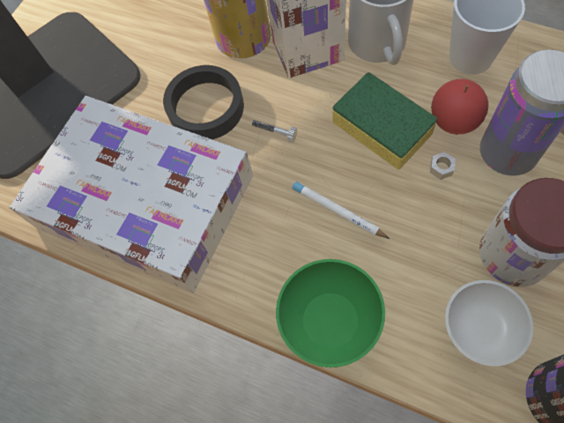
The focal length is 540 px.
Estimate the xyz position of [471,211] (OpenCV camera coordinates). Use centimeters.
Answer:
(21.1, 0.0, 59.3)

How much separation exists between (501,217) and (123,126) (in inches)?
16.17

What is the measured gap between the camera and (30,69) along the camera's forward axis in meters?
0.681

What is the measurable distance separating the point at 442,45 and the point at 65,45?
0.496m

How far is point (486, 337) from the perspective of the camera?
0.533 metres

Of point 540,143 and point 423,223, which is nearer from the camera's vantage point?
point 540,143

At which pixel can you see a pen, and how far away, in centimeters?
(338,210), 59.6 centimeters

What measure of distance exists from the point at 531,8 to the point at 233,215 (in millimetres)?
1581

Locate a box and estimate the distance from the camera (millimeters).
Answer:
[137, 191], 574 millimeters

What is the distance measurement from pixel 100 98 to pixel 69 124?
84mm

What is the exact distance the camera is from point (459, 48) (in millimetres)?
633

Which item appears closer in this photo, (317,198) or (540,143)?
(540,143)

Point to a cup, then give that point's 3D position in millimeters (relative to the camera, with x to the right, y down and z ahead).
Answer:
(478,42), at (224, -192, 603)

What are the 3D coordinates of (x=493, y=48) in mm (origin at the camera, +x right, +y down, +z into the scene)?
(244, -189, 611)

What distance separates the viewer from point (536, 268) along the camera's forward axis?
0.492 m

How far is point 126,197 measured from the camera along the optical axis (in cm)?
57.2

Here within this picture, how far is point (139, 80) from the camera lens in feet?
2.303

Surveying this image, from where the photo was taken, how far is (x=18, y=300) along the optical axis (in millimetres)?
1488

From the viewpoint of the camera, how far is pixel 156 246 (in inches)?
21.53
